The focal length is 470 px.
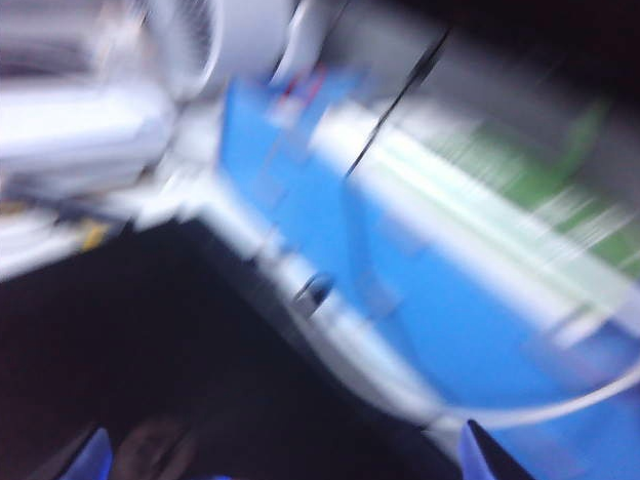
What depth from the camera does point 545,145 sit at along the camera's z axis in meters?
0.41

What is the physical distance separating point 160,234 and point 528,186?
0.980ft

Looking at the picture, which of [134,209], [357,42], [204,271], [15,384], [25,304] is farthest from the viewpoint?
[357,42]

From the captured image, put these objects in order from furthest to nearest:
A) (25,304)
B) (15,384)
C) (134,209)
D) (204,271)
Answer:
(134,209)
(204,271)
(25,304)
(15,384)

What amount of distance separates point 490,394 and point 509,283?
3.02 inches

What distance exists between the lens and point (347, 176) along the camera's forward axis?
0.35 m

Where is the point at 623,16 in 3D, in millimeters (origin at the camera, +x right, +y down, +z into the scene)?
(199, -147, 303)

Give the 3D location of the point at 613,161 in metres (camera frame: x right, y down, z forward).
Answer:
(0.241, -0.064, 0.381)

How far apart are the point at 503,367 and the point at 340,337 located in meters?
0.12

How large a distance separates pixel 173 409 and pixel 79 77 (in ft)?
1.49

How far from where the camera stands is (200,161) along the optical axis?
1.841ft

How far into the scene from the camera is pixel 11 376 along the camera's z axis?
11.12 inches

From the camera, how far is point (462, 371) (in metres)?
0.32

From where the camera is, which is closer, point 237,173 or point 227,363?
point 227,363

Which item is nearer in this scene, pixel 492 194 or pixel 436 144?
pixel 492 194

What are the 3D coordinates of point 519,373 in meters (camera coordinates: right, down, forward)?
(0.123, 0.082, 0.287)

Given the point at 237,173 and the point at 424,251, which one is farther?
the point at 237,173

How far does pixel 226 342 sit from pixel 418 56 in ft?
1.11

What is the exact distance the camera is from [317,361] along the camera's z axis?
1.076 ft

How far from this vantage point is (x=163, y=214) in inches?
17.51

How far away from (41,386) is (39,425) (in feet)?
0.08

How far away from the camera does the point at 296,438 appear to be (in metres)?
0.28

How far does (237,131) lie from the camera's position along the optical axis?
446 millimetres
